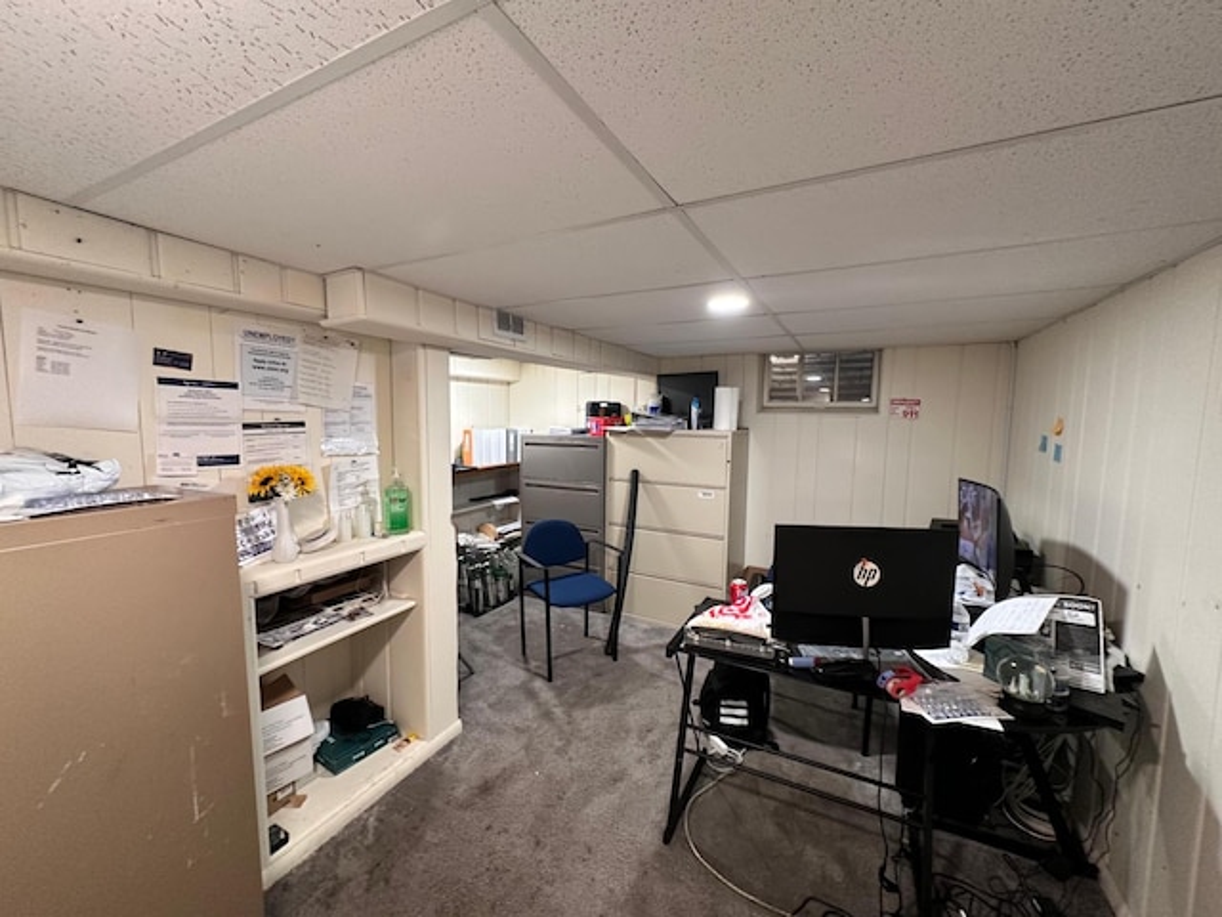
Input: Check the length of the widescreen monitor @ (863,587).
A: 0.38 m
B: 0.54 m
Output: B
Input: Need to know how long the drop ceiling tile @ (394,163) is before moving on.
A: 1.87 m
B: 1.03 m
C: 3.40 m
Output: B
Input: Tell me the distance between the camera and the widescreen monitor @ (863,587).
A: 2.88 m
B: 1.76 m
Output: B
